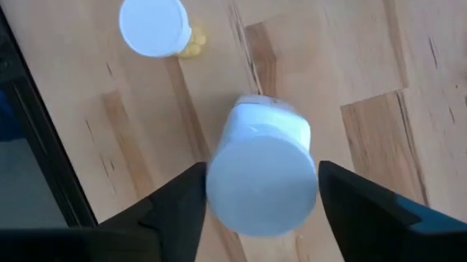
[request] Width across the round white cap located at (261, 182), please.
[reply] 3.7 cm
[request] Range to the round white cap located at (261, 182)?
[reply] Looks like 9.0 cm.
